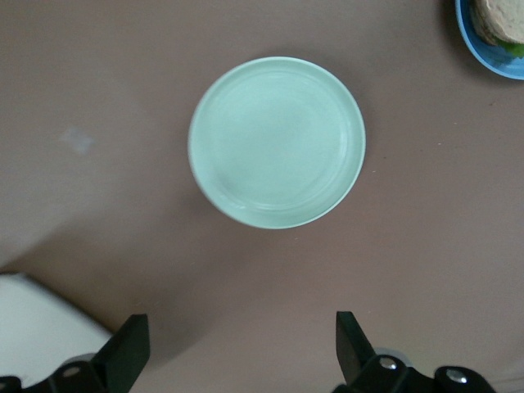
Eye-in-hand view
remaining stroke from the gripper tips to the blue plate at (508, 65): 19.0 cm
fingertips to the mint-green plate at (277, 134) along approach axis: 21.9 cm
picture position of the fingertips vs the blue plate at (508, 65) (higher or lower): lower
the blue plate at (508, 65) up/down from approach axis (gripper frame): up by 18.9 cm
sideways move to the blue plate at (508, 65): right by 27.0 cm
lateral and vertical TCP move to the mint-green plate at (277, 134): right by 2.5 cm, then up by 12.0 cm
